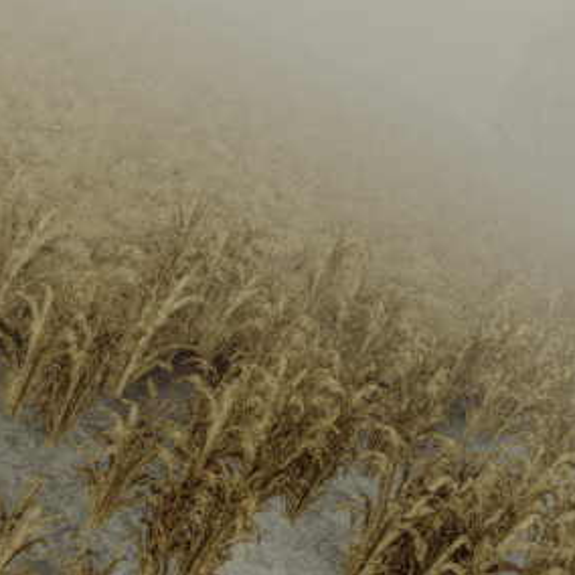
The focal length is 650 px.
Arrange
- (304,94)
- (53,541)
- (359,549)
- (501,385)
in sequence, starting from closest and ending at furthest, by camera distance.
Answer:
(53,541), (359,549), (501,385), (304,94)

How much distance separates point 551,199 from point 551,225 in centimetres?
1218

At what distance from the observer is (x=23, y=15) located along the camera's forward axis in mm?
19292

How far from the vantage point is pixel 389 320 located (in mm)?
9816

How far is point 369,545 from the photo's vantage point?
627 cm

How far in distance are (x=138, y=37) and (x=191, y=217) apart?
19.2 metres

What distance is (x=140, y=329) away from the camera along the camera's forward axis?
256 inches

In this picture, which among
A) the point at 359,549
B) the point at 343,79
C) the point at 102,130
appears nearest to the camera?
the point at 359,549

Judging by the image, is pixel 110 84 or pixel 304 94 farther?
pixel 304 94

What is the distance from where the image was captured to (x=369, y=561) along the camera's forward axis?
6.46 metres

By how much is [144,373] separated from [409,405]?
327cm

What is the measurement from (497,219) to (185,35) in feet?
56.7

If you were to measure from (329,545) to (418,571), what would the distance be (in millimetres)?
1305

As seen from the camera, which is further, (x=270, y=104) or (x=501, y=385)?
(x=270, y=104)

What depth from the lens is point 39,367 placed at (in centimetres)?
664

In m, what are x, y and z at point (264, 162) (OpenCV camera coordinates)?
(-0.58, -3.41, 17.01)

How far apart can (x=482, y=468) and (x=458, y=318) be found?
21.4ft

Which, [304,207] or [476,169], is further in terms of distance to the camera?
[476,169]

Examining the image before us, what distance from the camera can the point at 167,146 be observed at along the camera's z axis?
582 inches

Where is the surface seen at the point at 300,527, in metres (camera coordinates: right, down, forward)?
(0.18, 2.47, 7.52)
